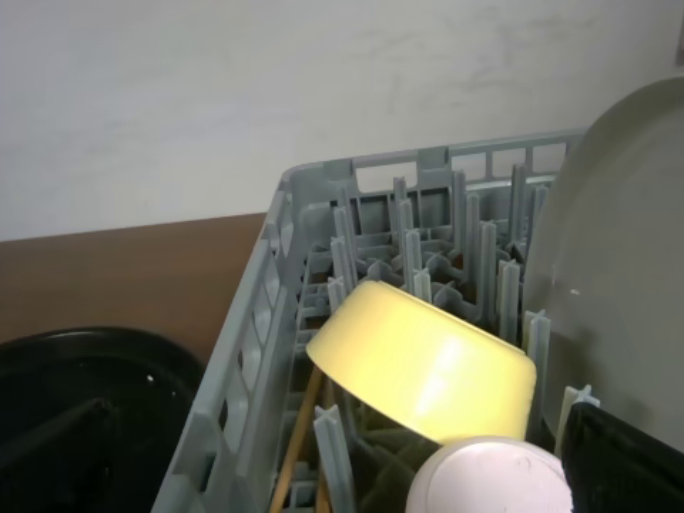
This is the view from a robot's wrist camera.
how far between the spot at pixel <107, 426> and the plate near <670, 271> -> 24.4 cm
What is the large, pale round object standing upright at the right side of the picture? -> A plate
Estimate depth: the pink cup near <485, 478>. -> 14.7 cm
What's the distance from my viewpoint to the spot at pixel <284, 99>? -> 57.3 cm
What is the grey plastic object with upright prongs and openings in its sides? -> A dish rack
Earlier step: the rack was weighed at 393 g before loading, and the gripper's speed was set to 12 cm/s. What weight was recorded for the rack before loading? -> The rack was recorded at 393 g before loading.
how far away is the plate near <670, 271> from the camera in this shot -> 22.2 cm
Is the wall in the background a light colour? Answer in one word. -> Yes
